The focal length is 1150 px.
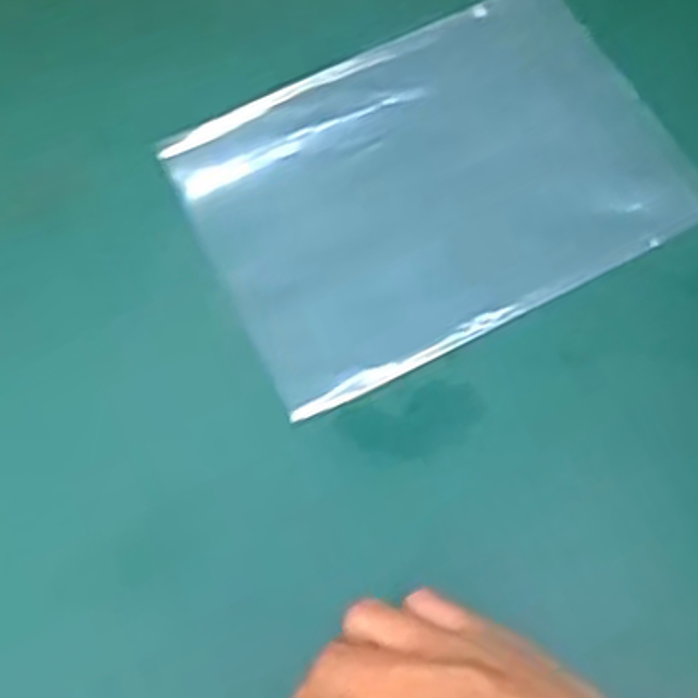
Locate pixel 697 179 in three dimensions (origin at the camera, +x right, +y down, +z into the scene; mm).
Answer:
(150, -73, 483)

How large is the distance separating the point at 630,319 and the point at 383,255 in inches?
4.24

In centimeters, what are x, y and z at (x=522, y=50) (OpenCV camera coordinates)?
(8.0, -13.7, 51.5)

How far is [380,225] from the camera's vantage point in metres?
0.50

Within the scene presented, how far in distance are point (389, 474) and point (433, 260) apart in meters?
0.10

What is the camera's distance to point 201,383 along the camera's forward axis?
0.47 metres

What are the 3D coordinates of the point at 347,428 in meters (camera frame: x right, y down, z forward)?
(0.000, 0.029, 0.452)

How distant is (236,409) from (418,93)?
165 mm

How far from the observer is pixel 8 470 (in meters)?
0.47

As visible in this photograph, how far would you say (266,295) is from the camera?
19.03 inches

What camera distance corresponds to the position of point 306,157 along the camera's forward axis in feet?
1.67

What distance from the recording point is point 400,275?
490 mm

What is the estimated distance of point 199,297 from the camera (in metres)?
0.48

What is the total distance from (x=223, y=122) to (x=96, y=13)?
10.6 centimetres

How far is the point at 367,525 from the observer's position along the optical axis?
44.7cm

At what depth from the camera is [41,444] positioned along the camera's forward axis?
475mm

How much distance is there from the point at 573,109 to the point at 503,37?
0.05 meters

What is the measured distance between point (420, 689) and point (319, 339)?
6.34 inches
